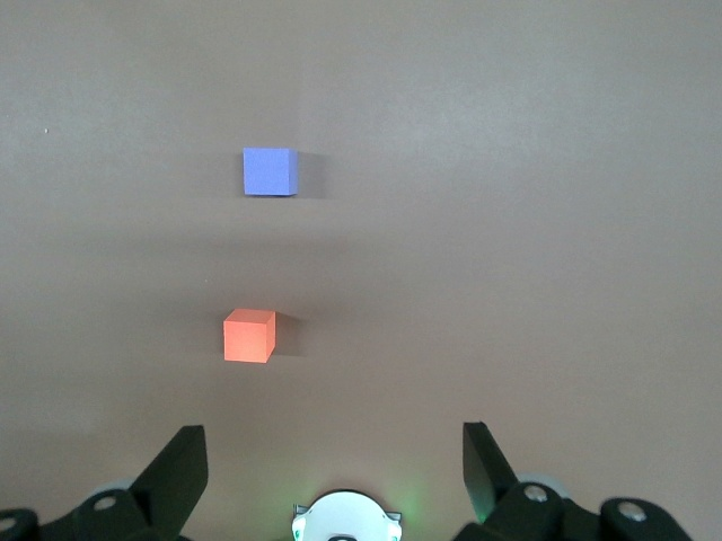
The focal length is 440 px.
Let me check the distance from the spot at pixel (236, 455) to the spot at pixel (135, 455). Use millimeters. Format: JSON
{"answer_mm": 176}

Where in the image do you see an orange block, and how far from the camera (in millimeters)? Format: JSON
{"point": [248, 336], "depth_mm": 623}

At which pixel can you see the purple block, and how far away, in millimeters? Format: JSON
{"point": [271, 171], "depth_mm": 568}

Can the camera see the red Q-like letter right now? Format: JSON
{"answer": false}

